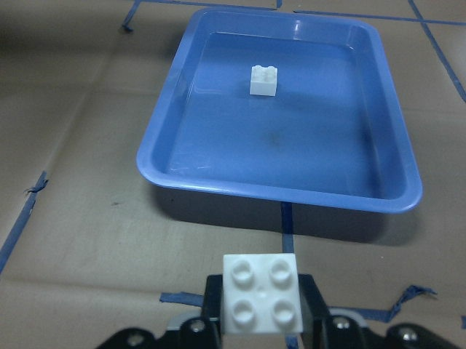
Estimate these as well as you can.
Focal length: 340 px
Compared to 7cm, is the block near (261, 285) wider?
No
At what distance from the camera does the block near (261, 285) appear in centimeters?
About 13.9cm
